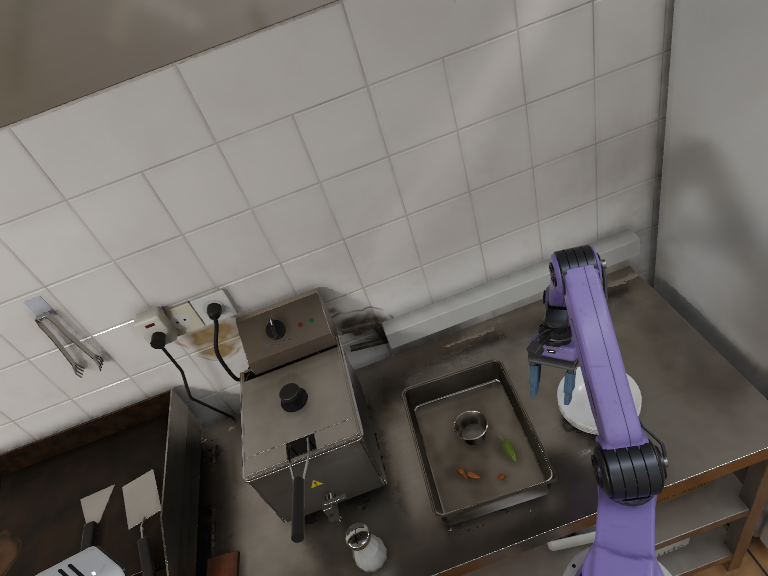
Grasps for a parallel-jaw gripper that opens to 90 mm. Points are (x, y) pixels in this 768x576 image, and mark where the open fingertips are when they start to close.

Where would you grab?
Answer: [[347, 553], [375, 529]]

